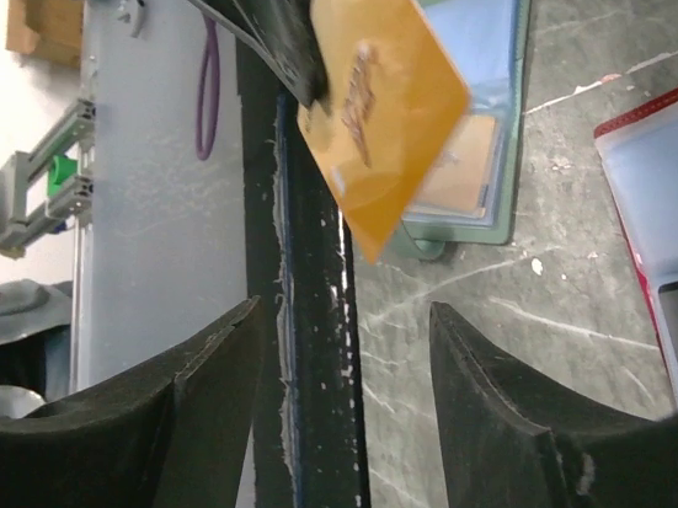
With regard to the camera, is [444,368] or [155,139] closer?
[444,368]

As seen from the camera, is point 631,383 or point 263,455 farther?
point 263,455

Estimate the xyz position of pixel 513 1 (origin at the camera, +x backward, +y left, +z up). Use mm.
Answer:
(-285, -96, 138)

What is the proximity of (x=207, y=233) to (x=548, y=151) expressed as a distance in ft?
1.12

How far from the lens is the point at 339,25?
118mm

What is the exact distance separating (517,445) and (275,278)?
375 millimetres

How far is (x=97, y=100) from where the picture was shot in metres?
0.80

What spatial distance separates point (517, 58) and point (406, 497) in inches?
10.32

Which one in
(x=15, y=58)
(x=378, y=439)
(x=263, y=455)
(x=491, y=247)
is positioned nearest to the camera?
(x=491, y=247)

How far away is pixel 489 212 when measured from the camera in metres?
0.29

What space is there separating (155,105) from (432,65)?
61.5 centimetres

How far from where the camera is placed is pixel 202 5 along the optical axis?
0.16m

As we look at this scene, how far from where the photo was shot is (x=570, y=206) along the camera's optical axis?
26.3 centimetres

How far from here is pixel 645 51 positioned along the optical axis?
24.2 centimetres

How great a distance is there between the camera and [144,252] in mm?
623

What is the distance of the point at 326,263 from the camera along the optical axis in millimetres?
393

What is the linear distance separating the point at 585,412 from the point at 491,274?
0.23 meters

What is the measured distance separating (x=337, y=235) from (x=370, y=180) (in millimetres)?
266

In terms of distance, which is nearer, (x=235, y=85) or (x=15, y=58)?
(x=235, y=85)

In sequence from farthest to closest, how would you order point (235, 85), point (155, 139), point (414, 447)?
1. point (155, 139)
2. point (235, 85)
3. point (414, 447)

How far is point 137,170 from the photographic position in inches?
26.09

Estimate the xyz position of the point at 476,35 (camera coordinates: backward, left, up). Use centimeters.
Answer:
(-30.1, -7.9, 12.6)

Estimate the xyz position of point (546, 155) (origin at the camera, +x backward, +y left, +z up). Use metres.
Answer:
(-0.274, -0.109, 0.052)
